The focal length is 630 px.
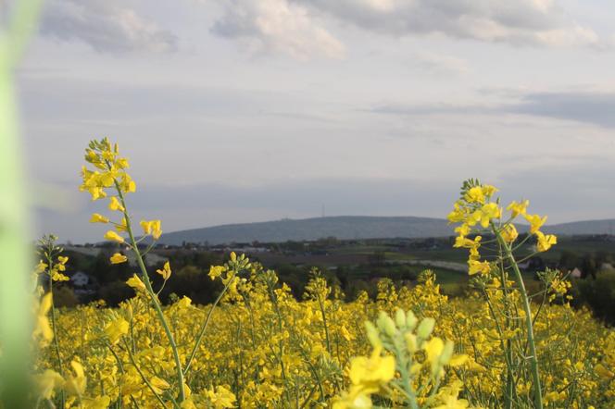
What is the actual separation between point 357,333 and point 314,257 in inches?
921

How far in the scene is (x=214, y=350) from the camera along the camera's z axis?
7.67 metres

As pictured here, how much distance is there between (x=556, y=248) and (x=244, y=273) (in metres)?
32.2

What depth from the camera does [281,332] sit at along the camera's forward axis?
4.51m

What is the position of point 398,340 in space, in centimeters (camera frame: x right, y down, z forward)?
(16, 25, 113)

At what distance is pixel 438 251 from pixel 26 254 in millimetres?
39808

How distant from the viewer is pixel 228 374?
698 centimetres

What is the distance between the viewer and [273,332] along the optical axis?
15.4 ft

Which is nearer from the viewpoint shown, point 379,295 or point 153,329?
point 153,329

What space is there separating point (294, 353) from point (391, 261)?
26.1 meters

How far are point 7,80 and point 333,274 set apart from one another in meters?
16.7

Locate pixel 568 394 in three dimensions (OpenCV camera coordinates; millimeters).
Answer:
(2268, 1656, 5457)

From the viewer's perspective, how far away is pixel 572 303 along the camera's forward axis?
1664 centimetres

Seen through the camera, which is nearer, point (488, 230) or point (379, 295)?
point (488, 230)

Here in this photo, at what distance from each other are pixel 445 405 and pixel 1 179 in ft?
3.67

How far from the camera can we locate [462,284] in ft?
63.3

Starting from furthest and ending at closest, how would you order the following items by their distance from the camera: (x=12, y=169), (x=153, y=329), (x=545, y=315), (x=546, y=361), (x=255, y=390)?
(x=545, y=315), (x=153, y=329), (x=546, y=361), (x=255, y=390), (x=12, y=169)

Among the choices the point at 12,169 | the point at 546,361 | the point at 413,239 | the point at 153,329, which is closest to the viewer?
the point at 12,169

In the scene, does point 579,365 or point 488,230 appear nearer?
point 488,230

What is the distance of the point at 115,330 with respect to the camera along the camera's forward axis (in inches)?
92.5

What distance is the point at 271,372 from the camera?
404 centimetres

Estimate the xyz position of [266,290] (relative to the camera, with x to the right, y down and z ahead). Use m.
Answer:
(-0.43, 0.89, 6.52)

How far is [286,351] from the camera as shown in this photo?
4973 millimetres
